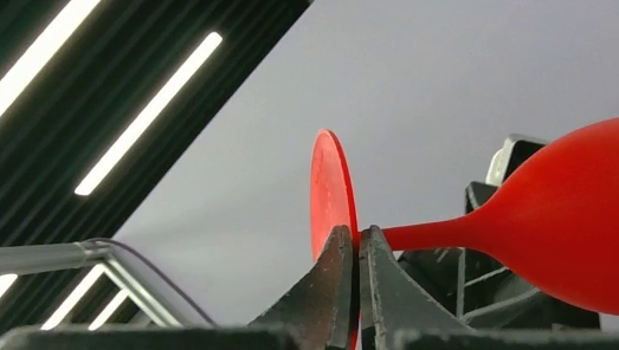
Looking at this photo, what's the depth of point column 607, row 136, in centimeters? 15.8 cm
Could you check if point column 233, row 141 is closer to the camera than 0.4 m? no
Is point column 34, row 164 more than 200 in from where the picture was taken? no
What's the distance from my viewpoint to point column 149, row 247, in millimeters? 973 mm
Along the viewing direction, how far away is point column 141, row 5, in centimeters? 231.7 cm
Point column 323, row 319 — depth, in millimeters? 80 mm
